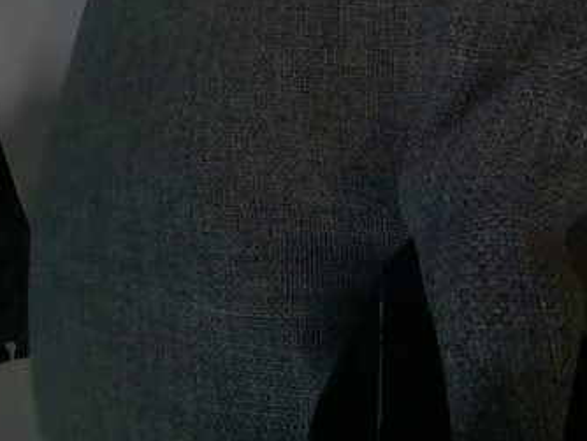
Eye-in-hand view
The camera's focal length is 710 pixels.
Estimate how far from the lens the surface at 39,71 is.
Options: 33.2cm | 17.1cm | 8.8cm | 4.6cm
33.2cm
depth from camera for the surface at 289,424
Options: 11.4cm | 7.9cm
11.4cm
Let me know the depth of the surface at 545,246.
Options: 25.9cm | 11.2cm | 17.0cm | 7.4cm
7.4cm
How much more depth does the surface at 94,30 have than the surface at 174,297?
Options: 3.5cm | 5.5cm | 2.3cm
5.5cm
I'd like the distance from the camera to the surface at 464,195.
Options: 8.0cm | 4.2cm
8.0cm
